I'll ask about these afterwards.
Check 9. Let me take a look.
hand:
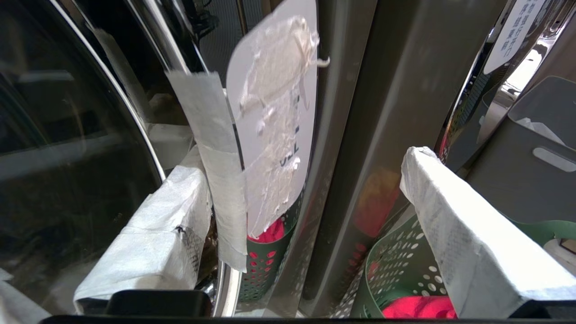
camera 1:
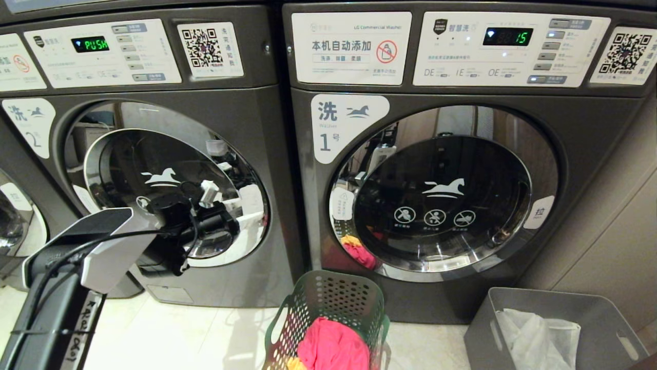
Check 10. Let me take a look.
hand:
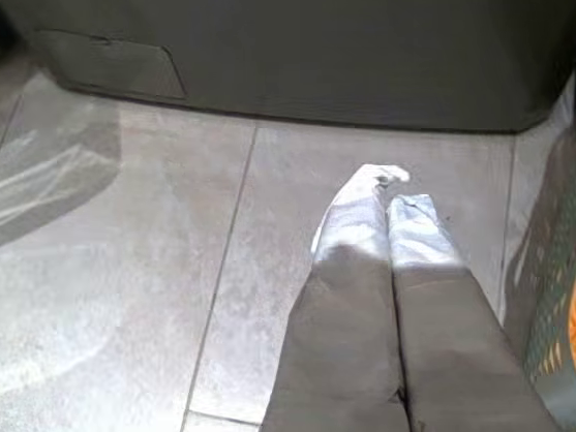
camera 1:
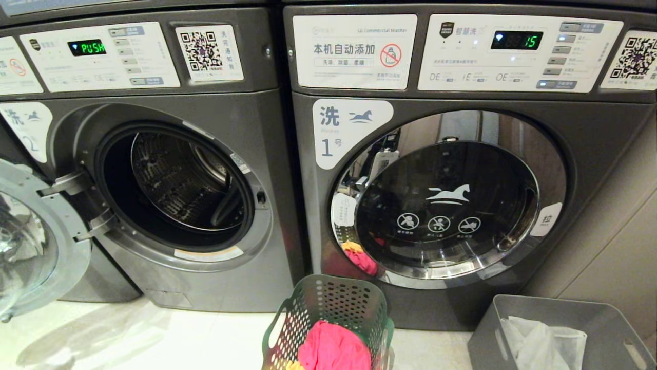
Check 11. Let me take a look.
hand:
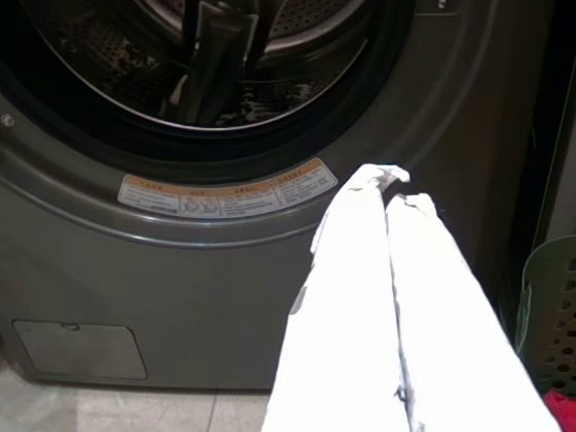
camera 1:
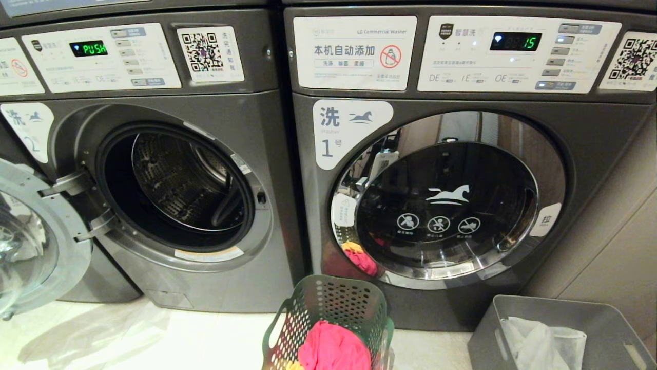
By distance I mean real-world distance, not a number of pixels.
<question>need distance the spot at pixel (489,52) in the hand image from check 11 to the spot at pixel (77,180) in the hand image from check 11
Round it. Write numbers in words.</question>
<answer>Forty-five centimetres</answer>
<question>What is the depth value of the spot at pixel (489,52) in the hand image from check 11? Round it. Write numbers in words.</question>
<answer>Sixty centimetres</answer>
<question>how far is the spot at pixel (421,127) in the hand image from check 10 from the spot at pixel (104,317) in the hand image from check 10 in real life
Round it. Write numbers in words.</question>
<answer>Forty-five centimetres</answer>
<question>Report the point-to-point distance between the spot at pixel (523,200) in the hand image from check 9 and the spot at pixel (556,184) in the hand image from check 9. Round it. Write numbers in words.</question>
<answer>Eight centimetres</answer>
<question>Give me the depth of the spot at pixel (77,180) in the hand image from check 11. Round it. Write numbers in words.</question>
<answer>Seventy-four centimetres</answer>
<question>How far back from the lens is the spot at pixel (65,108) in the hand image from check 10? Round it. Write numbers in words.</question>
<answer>Ninety-two centimetres</answer>
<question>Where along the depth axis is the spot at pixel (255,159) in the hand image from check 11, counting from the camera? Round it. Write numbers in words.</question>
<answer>Seventy-two centimetres</answer>
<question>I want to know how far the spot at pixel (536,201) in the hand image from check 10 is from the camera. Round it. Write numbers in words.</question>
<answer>Eighty-two centimetres</answer>
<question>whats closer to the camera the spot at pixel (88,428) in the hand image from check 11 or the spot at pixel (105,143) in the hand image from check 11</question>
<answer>The spot at pixel (105,143) in the hand image from check 11</answer>
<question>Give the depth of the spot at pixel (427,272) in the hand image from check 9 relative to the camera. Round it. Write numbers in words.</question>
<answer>Fifty-two centimetres</answer>
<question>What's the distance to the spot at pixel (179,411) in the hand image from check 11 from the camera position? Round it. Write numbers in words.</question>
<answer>Ninety-two centimetres</answer>
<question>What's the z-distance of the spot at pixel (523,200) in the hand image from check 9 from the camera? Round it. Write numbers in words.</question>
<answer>Sixty-seven centimetres</answer>
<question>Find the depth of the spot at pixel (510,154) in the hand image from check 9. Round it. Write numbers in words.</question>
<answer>Sixty-four centimetres</answer>
